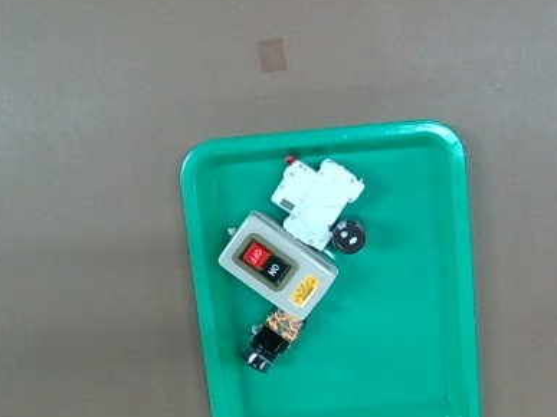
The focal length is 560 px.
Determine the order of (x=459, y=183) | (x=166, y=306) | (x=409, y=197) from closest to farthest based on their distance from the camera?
(x=459, y=183), (x=409, y=197), (x=166, y=306)

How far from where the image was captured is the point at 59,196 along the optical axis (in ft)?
1.892

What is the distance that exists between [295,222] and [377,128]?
0.114 m

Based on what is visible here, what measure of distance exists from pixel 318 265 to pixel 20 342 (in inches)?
13.00

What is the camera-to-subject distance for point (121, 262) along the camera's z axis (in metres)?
0.577

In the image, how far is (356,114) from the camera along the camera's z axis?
53.2cm

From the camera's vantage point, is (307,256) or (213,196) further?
(213,196)

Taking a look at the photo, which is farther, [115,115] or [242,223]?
[115,115]

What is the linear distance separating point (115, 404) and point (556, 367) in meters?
0.459

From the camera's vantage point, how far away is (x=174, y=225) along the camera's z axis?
56.6 cm

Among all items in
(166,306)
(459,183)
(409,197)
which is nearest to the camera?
(459,183)

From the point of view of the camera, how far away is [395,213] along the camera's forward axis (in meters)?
0.534

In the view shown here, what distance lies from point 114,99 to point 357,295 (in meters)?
0.302

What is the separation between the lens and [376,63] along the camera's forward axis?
1.720ft

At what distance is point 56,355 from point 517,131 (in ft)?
1.694

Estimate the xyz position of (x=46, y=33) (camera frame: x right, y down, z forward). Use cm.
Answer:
(-21.7, -16.4, 56.0)

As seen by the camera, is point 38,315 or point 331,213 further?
point 38,315

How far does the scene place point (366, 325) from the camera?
55.0 cm

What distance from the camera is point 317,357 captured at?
56.0 centimetres

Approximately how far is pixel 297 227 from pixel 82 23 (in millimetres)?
280

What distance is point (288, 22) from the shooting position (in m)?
0.530

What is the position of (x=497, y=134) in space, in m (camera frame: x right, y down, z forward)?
(0.209, -0.071, 0.517)

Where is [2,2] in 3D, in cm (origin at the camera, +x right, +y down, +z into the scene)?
(-25.7, -19.3, 56.2)
